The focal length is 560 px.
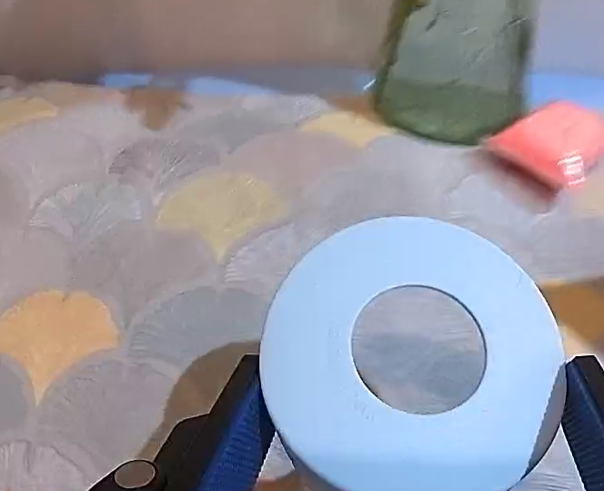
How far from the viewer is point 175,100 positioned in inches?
12.03

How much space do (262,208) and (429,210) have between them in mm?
72

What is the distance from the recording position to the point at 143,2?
315 millimetres

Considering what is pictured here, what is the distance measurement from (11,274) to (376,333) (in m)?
0.15

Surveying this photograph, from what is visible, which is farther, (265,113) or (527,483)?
(265,113)

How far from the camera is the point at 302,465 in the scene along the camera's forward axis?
0.10 meters

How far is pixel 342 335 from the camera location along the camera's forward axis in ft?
0.36

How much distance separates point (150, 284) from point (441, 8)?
195 mm

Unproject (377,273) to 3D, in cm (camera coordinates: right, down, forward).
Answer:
(1.6, 0.6, 11.8)

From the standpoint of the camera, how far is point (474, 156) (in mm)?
265

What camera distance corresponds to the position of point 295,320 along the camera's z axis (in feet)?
0.37

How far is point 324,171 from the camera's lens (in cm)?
25.6

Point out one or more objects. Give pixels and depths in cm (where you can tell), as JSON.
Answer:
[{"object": "patterned cloth", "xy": [57, 305], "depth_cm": 20.1}, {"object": "glass vase", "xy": [467, 14]}, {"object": "pink soft packet", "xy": [553, 146], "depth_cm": 23.3}, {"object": "white paper roll", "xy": [412, 387], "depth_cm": 17.7}]

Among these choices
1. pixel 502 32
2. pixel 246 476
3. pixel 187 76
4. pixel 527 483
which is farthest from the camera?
pixel 187 76

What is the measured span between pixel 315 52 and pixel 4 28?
21.4 centimetres

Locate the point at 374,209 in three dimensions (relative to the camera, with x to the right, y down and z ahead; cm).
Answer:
(3.1, -1.6, 23.8)

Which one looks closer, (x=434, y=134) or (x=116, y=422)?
(x=116, y=422)

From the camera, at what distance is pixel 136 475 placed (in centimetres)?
8.1
